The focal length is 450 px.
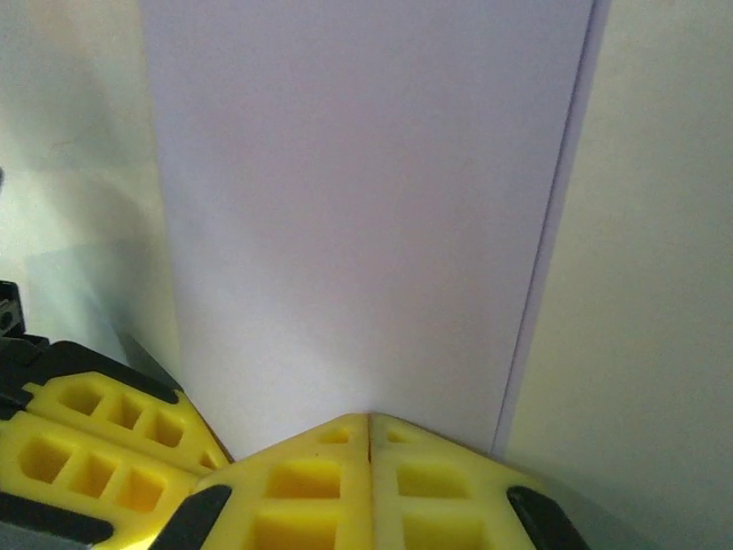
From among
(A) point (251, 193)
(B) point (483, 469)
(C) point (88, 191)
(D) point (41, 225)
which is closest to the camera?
(B) point (483, 469)

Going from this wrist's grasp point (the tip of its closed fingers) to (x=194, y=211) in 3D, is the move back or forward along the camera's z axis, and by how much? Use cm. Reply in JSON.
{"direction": "forward", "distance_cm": 2.1}

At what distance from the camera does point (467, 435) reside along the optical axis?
79 mm

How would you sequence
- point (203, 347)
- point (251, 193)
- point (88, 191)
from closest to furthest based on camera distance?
1. point (251, 193)
2. point (203, 347)
3. point (88, 191)

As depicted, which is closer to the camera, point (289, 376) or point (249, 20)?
point (249, 20)

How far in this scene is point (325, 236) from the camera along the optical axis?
88 mm

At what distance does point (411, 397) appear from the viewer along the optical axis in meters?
0.09

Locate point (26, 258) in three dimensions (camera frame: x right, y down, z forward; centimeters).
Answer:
(-16.1, -0.8, 21.3)

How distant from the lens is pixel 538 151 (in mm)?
60

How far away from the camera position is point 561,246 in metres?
0.06

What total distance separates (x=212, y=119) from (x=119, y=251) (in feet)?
0.23

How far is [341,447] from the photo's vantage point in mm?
75

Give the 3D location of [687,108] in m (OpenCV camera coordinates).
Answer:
(0.036, -0.019, 0.050)

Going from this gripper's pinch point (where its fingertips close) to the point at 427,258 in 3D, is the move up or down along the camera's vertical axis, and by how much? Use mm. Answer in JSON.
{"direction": "up", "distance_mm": 36}

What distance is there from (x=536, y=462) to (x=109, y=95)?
0.459 ft

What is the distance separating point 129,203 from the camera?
13.5cm

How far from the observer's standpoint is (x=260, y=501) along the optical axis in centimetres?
6.1

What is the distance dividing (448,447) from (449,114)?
0.176 feet

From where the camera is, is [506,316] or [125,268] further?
[125,268]

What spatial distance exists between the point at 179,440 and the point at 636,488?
122 mm

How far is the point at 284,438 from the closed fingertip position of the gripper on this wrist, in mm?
32

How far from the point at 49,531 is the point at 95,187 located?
0.10m

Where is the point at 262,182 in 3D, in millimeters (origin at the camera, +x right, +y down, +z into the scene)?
(-22, -20, 96)

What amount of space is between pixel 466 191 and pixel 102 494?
11.1 cm

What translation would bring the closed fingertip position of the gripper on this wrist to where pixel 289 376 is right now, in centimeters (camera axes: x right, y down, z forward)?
(-1.9, -1.0, 1.3)

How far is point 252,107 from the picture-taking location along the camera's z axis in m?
0.09

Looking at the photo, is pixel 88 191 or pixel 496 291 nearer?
pixel 496 291
